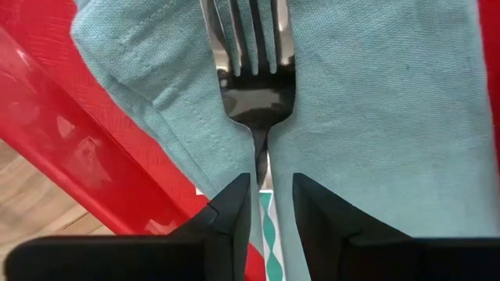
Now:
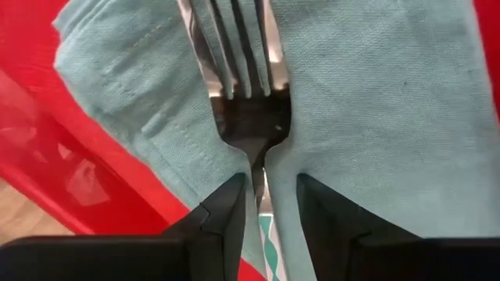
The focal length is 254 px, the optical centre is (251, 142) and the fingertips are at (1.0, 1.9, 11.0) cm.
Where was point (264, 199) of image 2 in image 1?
[265, 177]
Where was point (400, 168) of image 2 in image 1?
[397, 150]
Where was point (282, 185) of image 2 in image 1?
[283, 165]
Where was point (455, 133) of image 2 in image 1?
[449, 118]
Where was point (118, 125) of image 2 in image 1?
[130, 96]
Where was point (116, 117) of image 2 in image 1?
[130, 88]
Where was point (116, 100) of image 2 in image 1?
[131, 70]
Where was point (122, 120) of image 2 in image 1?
[135, 92]
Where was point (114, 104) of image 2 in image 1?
[129, 74]
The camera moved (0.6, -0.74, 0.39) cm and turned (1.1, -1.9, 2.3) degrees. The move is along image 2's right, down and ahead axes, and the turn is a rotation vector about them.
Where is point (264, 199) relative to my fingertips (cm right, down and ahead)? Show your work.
In image 1: (265, 177)
Lens distortion: small
With the camera's turn undone = (265, 177) rotated by (-1.1, 1.9, -2.3) degrees = (275, 181)
Disparity in y = 181 - 199 = -18 px
Pixels from centre = 181 - 142 = 39 px
Depth = (focal length * move down - pixels from centre * move ahead) / disparity = (254 * (-0.74) - 39 * 0.39) / (-18) = (-187.96 - 15.21) / (-18) = -203.17 / (-18) = 11.3 cm
Right of the camera = (x - centre x) * depth / focal length = (264 - 251) * 11.3 / 254 = 0.6 cm
Down from the camera = (y - centre y) * depth / focal length = (199 - 142) * 11.3 / 254 = 2.5 cm
From the fingertips = (right, down, depth) - fingertips = (0.6, 2.5, 11.3) - (1.0, 1.9, 11.0) = (-0.4, 0.6, 0.3) cm
Between the fingers? yes
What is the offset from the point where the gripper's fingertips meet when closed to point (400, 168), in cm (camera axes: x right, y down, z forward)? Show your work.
In image 1: (397, 150)
Lens distortion: small
With the camera's turn undone = (397, 150) rotated by (-1.1, 1.9, -2.3) degrees = (409, 149)
Disparity in y = 149 - 168 = -19 px
Pixels from centre = 149 - 142 = 7 px
Depth = (focal length * move down - pixels from centre * move ahead) / disparity = (254 * (-0.74) - 7 * 0.39) / (-19) = (-187.96 - 2.73) / (-19) = -190.69 / (-19) = 10.0 cm
Right of the camera = (x - centre x) * depth / focal length = (400 - 251) * 10.0 / 254 = 5.9 cm
Down from the camera = (y - centre y) * depth / focal length = (168 - 142) * 10.0 / 254 = 1.0 cm
From the fingertips = (right, down, depth) - fingertips = (5.9, 1.0, 10.0) - (1.0, 1.9, 11.0) = (4.9, -0.9, -1.0) cm
Between the fingers? maybe
